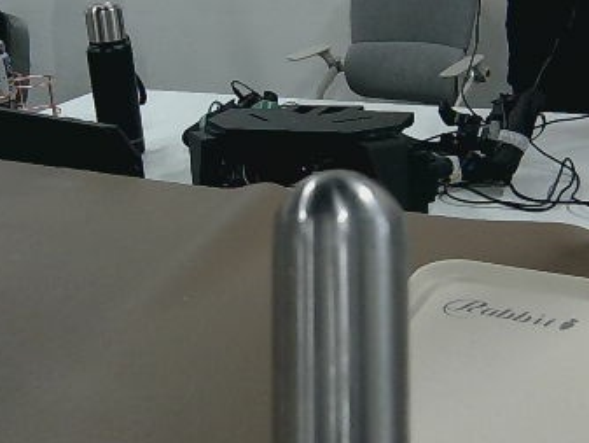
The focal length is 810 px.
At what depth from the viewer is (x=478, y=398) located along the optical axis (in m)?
0.480

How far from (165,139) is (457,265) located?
0.841 m

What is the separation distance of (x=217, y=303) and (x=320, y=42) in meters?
2.362

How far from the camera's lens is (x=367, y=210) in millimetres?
109

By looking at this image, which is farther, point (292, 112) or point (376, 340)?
point (292, 112)

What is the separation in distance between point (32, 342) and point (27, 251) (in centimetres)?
16.6

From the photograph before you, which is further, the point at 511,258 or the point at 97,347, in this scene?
the point at 511,258

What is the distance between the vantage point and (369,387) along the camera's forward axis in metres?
0.106

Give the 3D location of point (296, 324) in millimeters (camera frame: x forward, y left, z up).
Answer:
(108, 0, -14)

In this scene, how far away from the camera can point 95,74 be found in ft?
4.077

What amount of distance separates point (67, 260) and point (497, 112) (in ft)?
2.027

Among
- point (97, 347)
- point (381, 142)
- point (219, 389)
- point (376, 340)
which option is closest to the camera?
point (376, 340)

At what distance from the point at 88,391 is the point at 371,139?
47.8 centimetres

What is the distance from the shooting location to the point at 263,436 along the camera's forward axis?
0.465 m

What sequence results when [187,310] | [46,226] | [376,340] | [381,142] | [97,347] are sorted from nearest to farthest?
[376,340]
[97,347]
[187,310]
[46,226]
[381,142]

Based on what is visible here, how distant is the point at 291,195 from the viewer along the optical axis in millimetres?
115

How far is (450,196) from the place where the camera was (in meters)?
1.037

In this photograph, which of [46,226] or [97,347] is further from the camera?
[46,226]

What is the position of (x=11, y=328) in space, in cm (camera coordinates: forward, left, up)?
(60.0, 21.0, -7.9)

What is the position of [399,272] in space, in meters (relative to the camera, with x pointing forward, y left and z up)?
(0.110, -0.014, -0.007)

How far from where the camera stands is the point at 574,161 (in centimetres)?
111.6

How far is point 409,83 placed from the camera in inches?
98.22

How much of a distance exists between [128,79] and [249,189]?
527mm
